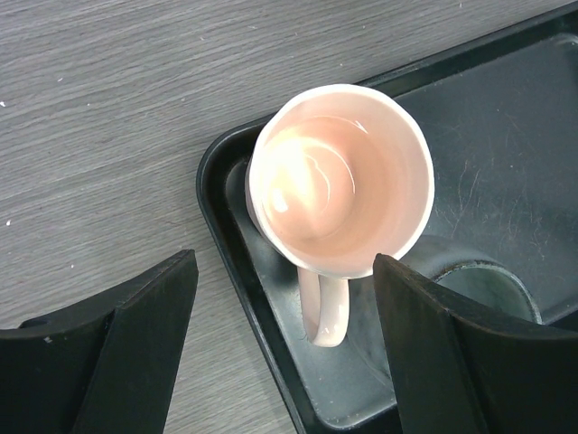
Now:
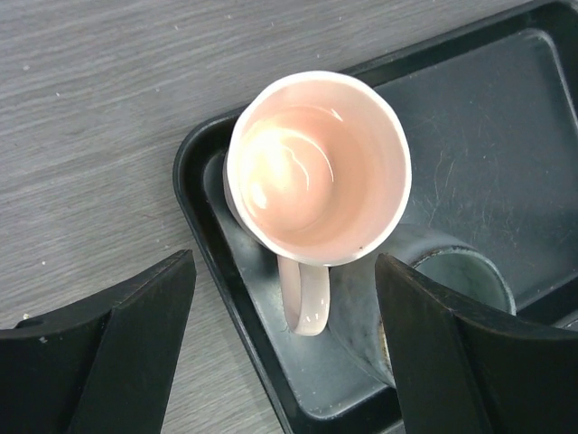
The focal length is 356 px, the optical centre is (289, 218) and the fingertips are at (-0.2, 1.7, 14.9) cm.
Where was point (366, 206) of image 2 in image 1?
[387, 217]
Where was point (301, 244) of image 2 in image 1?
[320, 254]
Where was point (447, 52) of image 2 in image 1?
[473, 60]
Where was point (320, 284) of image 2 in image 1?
[339, 296]
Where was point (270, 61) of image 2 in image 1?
[293, 71]
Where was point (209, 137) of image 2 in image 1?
[232, 146]
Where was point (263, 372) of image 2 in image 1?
[280, 380]
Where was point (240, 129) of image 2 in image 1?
[263, 139]
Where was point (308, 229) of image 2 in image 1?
[328, 238]
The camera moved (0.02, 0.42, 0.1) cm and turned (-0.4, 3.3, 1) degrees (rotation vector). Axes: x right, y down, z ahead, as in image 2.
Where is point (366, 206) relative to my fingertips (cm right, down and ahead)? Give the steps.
In image 1: (387, 217)
Lens distortion: small
With the camera's turn undone = (387, 217) rotated by (0.4, -3.3, -1) degrees = (365, 213)
Shift in y = 213 - 206 = 7 px, too small to triangulate
Estimated depth ≈ 18.7 cm
Right of the camera = (x - centre x) · depth / focal length = (366 - 289) · 18.7 / 356 = 4.0 cm
Down from the camera = (y - centre y) · depth / focal length = (206 - 218) · 18.7 / 356 = -0.6 cm
From the fingertips = (right, down, depth) - fingertips = (4.0, -0.6, 18.7) - (-0.2, 1.7, 14.9) = (4.2, -2.3, 3.8) cm
Between the fingers? no
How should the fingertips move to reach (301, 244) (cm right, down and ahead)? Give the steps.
In image 1: (320, 254)
Lens distortion: small
With the camera's turn undone = (320, 254) rotated by (0.4, -3.3, -1) degrees = (300, 251)
Shift in y = 251 - 244 = 7 px, too small to triangulate
Estimated depth ≈ 19.2 cm
Right of the camera = (x - centre x) · depth / focal length = (301 - 289) · 19.2 / 356 = 0.6 cm
Down from the camera = (y - centre y) · depth / focal length = (244 - 218) · 19.2 / 356 = 1.4 cm
From the fingertips = (right, down, depth) - fingertips = (0.6, 1.4, 19.2) - (-0.2, 1.7, 14.9) = (0.8, -0.3, 4.3) cm
Between the fingers? no
